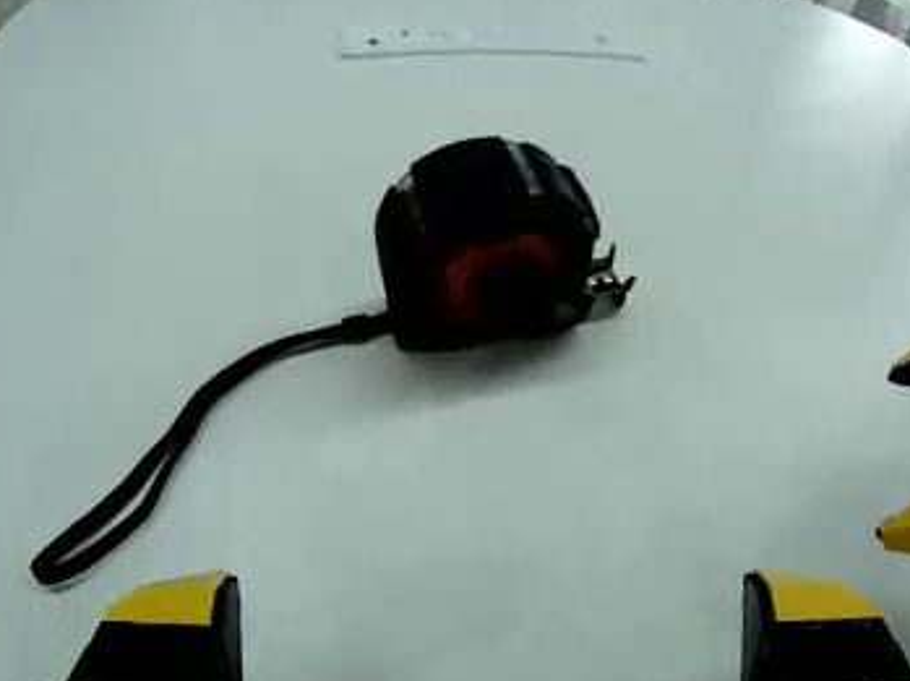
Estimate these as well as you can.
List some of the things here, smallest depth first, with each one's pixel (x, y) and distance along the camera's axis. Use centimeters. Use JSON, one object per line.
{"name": "black tape measure", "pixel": [481, 241], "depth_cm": 19.1}
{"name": "white power strip", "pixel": [387, 40], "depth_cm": 43.2}

